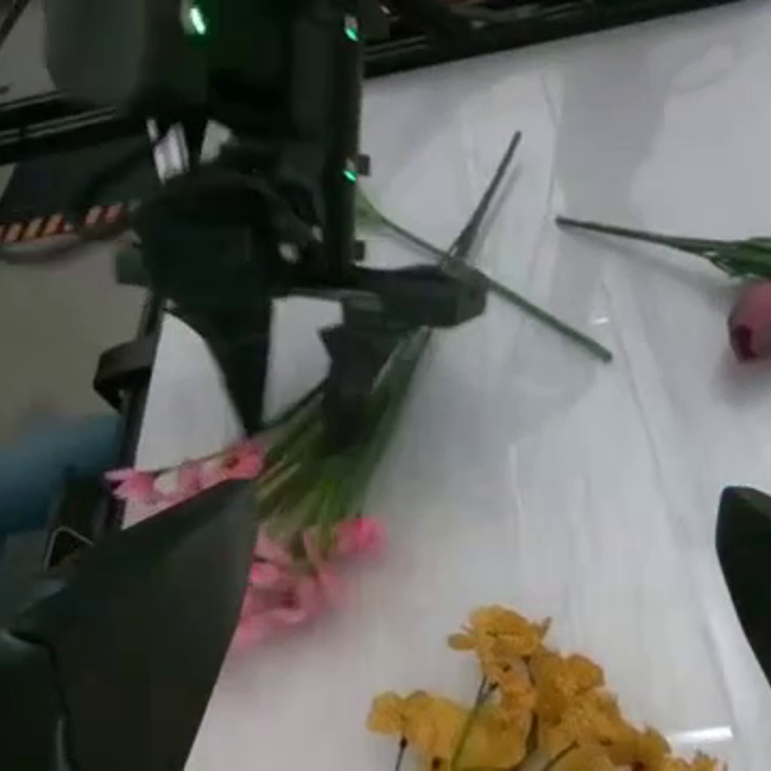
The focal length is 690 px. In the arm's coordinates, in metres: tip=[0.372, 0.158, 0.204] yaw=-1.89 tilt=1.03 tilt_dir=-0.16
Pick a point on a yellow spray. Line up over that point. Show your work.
Yellow spray: at (532, 707)
Going straight down, the gripper lands at: (584, 731)
Gap right in the picture ≈ -0.019 m
Gap up in the picture ≈ 0.009 m
Picture right, in the arm's axes = (cos(yaw), sin(yaw)) = (cos(-1.89), sin(-1.89)) = (-0.314, -0.949)
Picture up, in the arm's axes = (-sin(yaw), cos(yaw)) = (0.949, -0.314)
Move = gap right · picture right + gap up · picture up = -0.019 · (-0.314, -0.949) + 0.009 · (0.949, -0.314) = (0.015, 0.015) m
Goal = tip + move = (0.372, 0.158) + (0.015, 0.015) = (0.387, 0.173) m
Distance to move = √(0.015² + 0.015²) = 0.021 m
Already lined up (within 0.02 m)? 0.021 ≥ 0.02, so no
